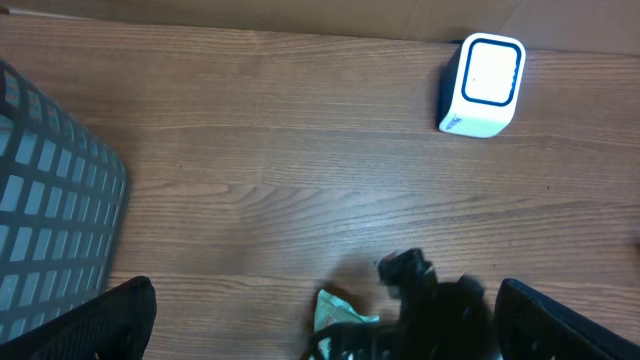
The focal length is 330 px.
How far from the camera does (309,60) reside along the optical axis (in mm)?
512

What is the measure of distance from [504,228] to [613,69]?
349 millimetres

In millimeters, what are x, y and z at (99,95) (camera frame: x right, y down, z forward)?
(-332, -128, 479)

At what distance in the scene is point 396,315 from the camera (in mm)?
435

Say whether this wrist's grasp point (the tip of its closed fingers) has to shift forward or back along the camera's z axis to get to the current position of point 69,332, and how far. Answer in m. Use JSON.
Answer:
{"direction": "back", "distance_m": 0.030}

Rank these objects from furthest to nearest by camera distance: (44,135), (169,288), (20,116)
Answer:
(169,288) > (44,135) > (20,116)

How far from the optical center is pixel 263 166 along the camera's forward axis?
1.542 feet

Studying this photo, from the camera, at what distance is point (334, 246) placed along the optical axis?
0.45m

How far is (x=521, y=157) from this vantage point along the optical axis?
1.628 feet

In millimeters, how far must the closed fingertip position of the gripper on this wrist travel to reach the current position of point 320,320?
336

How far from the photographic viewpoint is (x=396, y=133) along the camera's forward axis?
49.3 centimetres

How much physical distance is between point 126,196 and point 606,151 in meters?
0.72

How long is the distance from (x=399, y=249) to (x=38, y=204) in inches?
15.66

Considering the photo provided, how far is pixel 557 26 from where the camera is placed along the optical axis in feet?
1.61

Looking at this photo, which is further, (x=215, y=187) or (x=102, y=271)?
(x=215, y=187)

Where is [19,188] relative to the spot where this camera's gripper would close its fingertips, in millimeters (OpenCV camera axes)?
(-226, -28, 146)

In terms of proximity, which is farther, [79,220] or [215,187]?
[215,187]

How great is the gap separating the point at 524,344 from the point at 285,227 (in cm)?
39.0

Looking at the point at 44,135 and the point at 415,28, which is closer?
the point at 44,135

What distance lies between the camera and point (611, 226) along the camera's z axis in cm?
48.0

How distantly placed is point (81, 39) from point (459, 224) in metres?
0.64

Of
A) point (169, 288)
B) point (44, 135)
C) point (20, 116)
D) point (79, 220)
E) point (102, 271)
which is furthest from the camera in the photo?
point (169, 288)

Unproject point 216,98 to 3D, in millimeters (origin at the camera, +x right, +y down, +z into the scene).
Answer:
(-159, -125, 489)

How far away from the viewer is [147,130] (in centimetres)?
47.2

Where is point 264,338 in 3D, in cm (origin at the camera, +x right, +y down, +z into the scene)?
(-7.5, 20.4, 42.0)

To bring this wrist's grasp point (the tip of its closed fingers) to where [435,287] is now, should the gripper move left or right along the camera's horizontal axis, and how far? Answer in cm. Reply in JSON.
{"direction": "right", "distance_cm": 7.3}

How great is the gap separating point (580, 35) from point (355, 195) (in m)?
0.44
